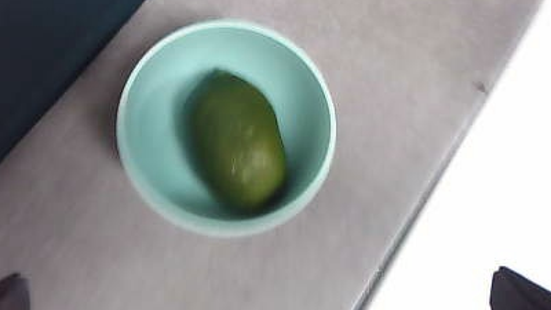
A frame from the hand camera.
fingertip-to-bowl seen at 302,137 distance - 24.8 centimeters
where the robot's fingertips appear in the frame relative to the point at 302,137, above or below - below
